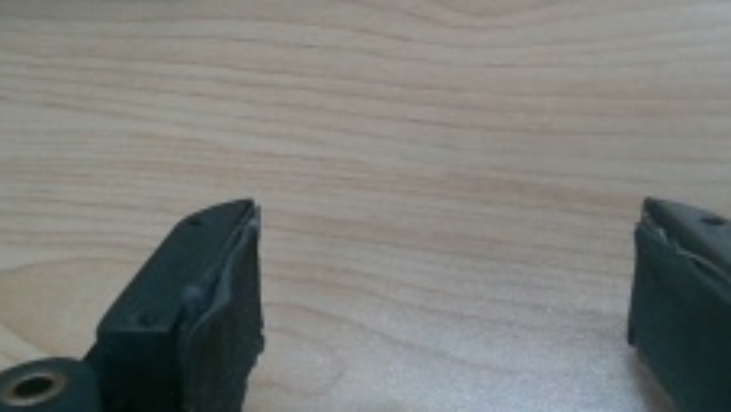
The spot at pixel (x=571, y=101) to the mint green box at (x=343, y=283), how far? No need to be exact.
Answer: no mint green box visible
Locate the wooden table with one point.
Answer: (x=481, y=65)
